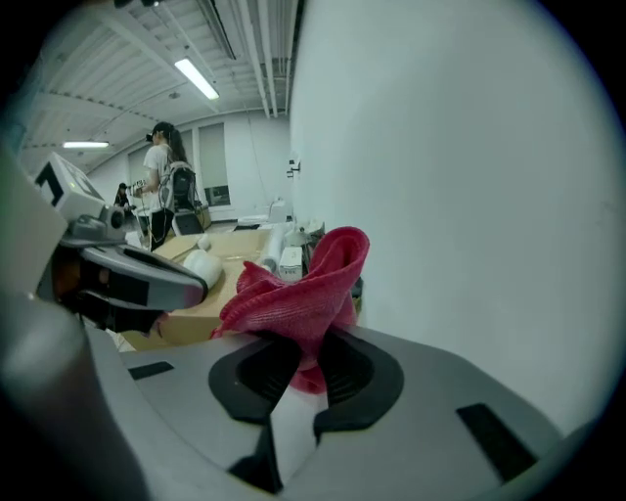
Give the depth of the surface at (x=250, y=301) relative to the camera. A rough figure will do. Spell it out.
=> eight centimetres
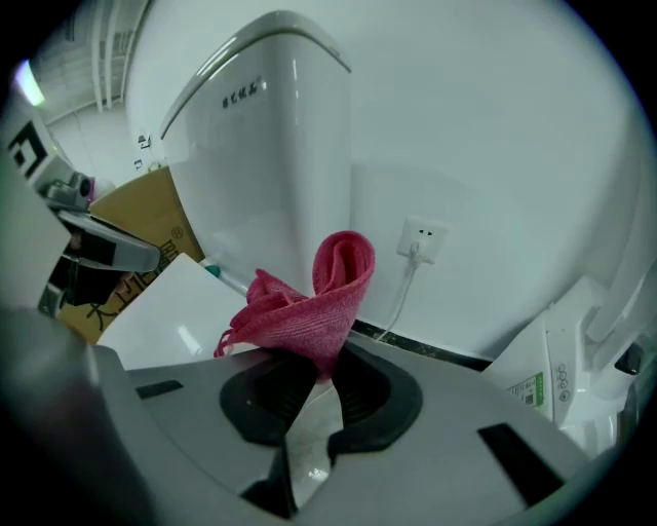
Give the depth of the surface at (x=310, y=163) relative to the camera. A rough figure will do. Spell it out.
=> twelve centimetres
